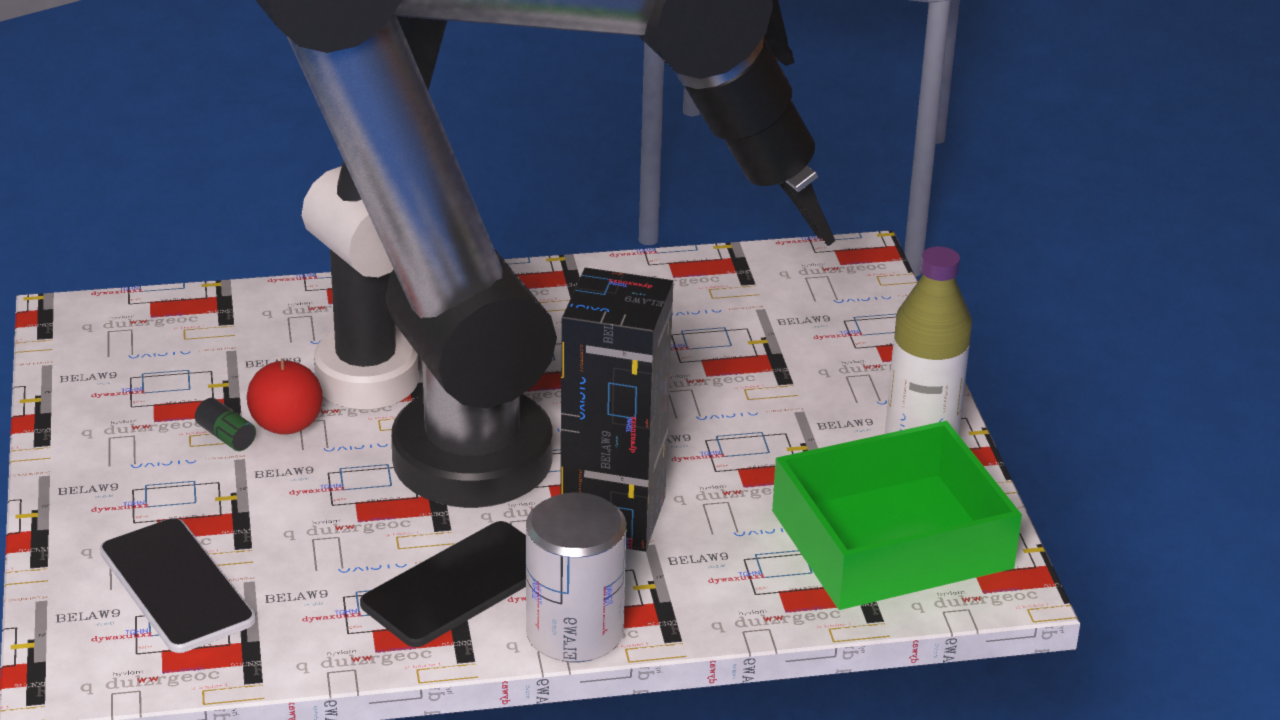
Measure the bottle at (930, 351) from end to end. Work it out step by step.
Real size: about 15.1 cm
Opposite edges: (923, 424), (941, 247)
Size in the image = sqrt((941 - 923)^2 + (424 - 247)^2) = 178 px
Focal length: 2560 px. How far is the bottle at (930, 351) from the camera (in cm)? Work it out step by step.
Distance from the camera = focal length * real size / size in the image = 2560 * 15.1 / 178 = 217.2 cm
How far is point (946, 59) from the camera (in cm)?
384.3
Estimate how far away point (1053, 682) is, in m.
2.932
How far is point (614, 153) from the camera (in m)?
3.879
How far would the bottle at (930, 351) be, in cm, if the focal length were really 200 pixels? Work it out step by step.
Distance from the camera = focal length * real size / size in the image = 200 * 15.1 / 178 = 17.0 cm
